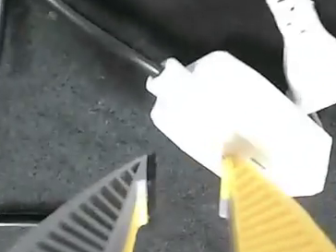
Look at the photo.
[request] Can you tell how far the spot at column 174, row 187 is from the camera, in mm? Format: JSON
[reply] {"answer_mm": 170}
[request] What is the direct line distance between the white socket block at column 243, row 122 and the spot at column 218, row 226, in mm? Format: JSON
[reply] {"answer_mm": 70}
[request] distance from camera to the white socket block at column 243, row 122, in mm? Format: JSON
[reply] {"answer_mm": 130}
[request] How far does the spot at column 176, row 180 lie from the point of view of this shot, in mm? Format: JSON
[reply] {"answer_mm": 168}
